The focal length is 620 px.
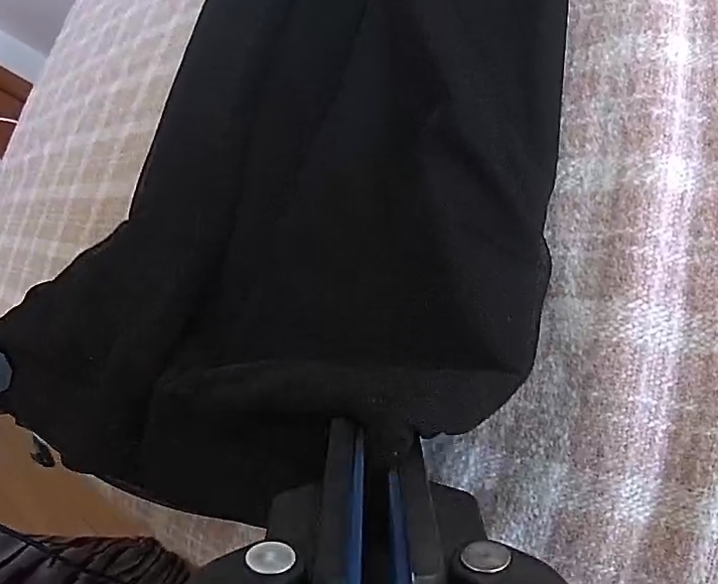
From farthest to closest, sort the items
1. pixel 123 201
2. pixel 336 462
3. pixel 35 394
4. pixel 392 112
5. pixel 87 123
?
pixel 87 123 → pixel 123 201 → pixel 35 394 → pixel 392 112 → pixel 336 462

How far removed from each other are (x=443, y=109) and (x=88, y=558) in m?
0.494

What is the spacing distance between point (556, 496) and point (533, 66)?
0.119 m

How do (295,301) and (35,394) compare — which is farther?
(35,394)

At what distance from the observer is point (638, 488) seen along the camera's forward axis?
0.409 feet

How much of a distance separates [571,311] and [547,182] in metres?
0.036

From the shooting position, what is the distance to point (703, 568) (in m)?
0.109

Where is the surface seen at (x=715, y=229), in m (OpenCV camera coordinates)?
(0.085, -0.014, 0.130)

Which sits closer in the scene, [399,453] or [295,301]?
[399,453]

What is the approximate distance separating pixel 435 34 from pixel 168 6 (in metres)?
0.277

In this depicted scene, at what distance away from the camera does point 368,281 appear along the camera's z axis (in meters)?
0.175

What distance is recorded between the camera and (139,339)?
0.686 ft

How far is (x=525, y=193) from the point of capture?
6.18 inches

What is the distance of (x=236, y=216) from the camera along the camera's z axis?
0.234 m

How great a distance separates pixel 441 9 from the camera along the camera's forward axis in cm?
18.7

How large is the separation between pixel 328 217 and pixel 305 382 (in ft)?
0.212

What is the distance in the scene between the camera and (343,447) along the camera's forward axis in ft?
0.364

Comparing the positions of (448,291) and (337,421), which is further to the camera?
(448,291)

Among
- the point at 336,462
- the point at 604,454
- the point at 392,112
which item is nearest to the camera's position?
the point at 336,462

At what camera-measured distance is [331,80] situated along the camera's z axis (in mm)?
225

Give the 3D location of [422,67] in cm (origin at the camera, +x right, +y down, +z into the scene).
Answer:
(1.9, -6.9, 18.2)

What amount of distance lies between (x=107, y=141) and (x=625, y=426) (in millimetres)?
341

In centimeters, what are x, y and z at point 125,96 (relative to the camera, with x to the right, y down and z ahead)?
(-15.2, -12.6, 37.0)
